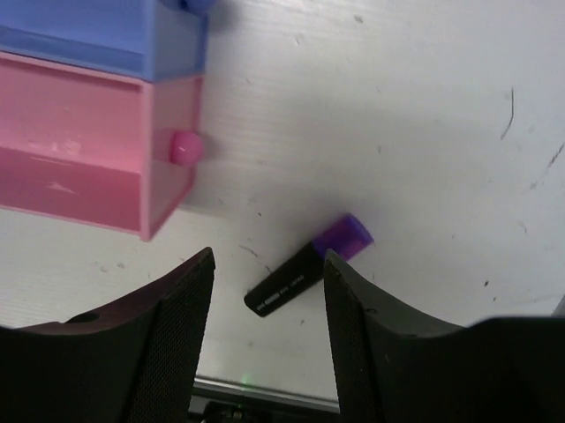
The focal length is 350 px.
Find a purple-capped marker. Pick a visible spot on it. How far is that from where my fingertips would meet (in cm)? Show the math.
Where the fingertips would meet: at (268, 255), depth: about 14.9 cm
Purple-capped marker: at (346, 237), depth: about 22.4 cm
Forward = object depth - fingertip depth = 22.4 - 14.9 = 7.5 cm
Right of the fingertips: about 4.7 cm
Down from the fingertips: about -0.3 cm
Distance = sqrt(forward^2 + right^2 + down^2) = sqrt(7.5^2 + 4.7^2 + (-0.3)^2) = 8.9 cm
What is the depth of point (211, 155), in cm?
22.4
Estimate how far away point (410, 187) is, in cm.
22.2
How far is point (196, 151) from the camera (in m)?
0.184
